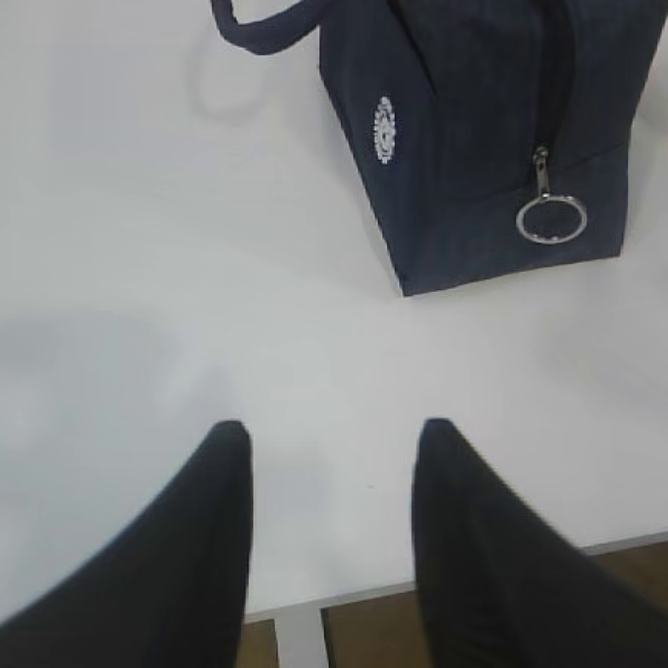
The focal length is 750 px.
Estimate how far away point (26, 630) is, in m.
0.065
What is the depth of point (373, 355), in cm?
41.5
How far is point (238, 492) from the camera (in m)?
0.100
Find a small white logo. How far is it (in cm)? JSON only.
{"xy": [384, 131], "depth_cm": 41.2}
